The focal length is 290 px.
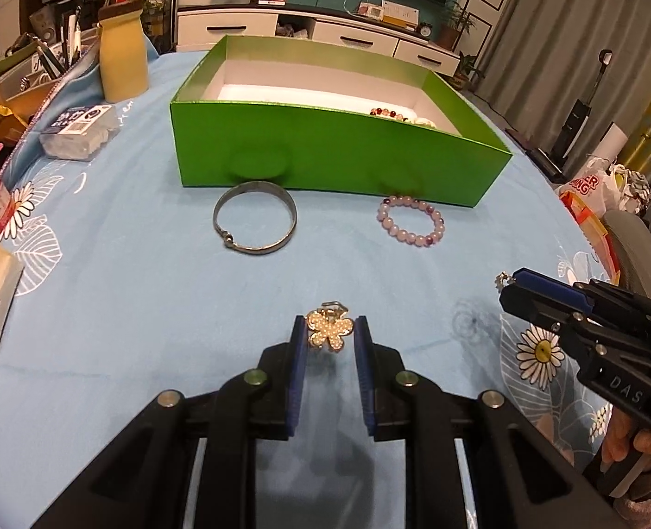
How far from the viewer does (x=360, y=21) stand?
1.31 metres

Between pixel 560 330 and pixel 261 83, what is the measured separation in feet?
1.28

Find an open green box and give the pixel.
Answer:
(330, 153)

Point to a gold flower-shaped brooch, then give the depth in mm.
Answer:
(330,332), 118 mm

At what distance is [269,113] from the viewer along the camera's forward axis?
155mm

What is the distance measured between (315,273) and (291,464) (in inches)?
4.49

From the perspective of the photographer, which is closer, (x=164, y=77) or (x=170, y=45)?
(x=164, y=77)

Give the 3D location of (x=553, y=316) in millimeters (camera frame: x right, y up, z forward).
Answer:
(117, -28, 110)

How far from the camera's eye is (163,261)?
0.16m

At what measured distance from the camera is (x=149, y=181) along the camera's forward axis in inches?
7.45

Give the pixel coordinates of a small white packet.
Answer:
[79, 132]

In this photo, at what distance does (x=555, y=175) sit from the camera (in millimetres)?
1416

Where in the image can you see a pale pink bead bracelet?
(411, 227)

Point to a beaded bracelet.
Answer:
[392, 113]

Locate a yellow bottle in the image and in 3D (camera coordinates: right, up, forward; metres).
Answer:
(123, 67), at (-0.252, 0.239, 0.220)

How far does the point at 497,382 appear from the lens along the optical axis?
0.523 feet

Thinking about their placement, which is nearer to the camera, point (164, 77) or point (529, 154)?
point (164, 77)

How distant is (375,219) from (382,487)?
0.18 m

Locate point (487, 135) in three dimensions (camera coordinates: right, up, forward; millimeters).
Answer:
(160, 125, 226)

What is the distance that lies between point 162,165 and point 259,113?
10.9cm

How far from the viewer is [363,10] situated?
1.39m

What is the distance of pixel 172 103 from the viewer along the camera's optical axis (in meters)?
0.14
